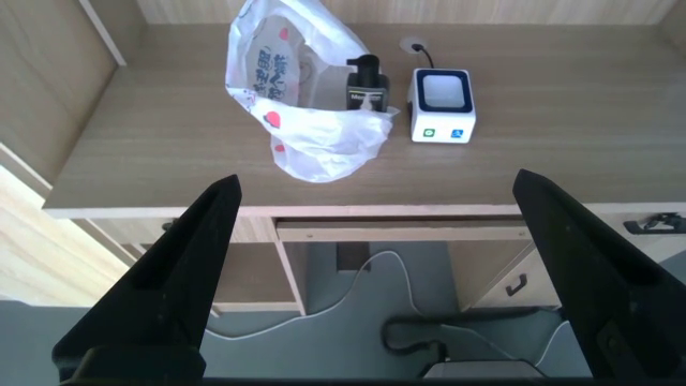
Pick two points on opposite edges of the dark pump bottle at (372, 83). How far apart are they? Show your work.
True span ≈ 6.0 cm
Opposite edges: (347, 83), (388, 83)
Span in the image = 388 - 347 = 41 px
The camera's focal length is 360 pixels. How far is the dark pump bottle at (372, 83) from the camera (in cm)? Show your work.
Depth = focal length · true span / span in the image = 360 · 6.0 / 41 = 52.7 cm
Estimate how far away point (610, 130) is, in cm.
62.4
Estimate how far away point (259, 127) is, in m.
0.610
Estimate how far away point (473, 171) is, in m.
0.566
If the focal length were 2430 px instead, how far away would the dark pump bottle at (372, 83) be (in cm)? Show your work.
Depth = focal length · true span / span in the image = 2430 · 6.0 / 41 = 355.6 cm
